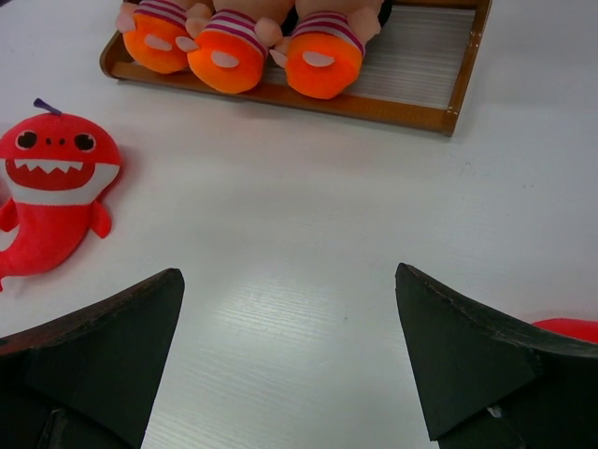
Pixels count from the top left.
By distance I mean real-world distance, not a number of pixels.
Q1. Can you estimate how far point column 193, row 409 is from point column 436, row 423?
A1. The distance separating point column 436, row 423 and point column 193, row 409 is roughly 11.9 inches.

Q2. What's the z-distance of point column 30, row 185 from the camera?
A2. The image puts point column 30, row 185 at a depth of 15.8 inches.

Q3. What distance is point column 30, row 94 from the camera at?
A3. Point column 30, row 94 has a depth from the camera of 23.4 inches.

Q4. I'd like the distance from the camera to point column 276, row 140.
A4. The distance from the camera to point column 276, row 140 is 17.2 inches.

